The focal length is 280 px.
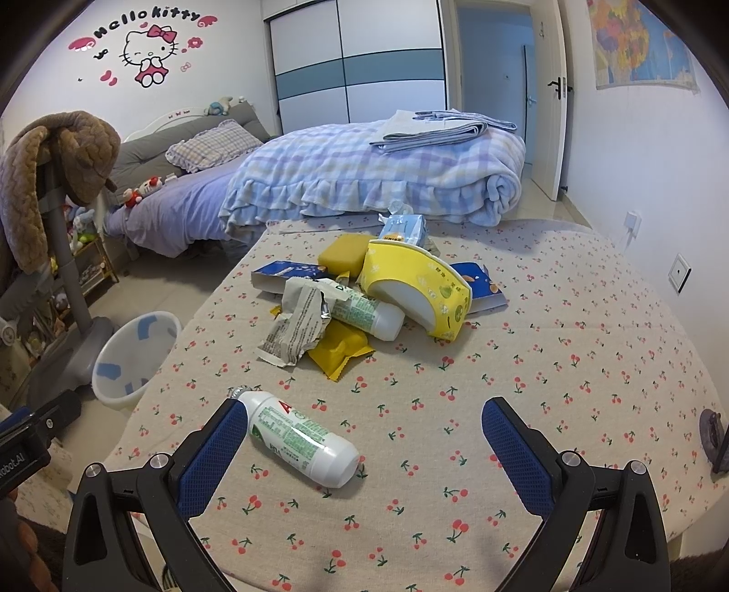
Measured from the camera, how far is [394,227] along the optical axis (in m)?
0.35

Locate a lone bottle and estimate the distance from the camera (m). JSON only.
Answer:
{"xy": [301, 437], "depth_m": 0.181}

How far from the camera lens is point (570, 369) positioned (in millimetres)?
237

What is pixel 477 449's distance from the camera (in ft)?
0.64

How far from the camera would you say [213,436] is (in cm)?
7.8

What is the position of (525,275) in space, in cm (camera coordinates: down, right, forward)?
(-6.6, 23.4, 36.5)

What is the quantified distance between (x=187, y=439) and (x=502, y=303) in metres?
0.34

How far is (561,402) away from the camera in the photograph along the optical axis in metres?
0.21

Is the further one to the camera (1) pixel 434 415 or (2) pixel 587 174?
(2) pixel 587 174

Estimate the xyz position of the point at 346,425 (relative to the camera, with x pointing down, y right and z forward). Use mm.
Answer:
(87, -17, 224)

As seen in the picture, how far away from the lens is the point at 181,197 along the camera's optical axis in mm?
807

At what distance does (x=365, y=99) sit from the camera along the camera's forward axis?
1891 mm

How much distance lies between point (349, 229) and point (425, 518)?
0.47 m

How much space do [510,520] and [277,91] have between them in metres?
3.30

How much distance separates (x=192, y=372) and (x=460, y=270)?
0.35 m

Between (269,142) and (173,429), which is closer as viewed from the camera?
(173,429)

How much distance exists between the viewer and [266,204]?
562 mm

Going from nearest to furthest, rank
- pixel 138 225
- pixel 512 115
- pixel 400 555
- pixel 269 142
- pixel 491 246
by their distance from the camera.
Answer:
pixel 400 555 → pixel 491 246 → pixel 269 142 → pixel 138 225 → pixel 512 115
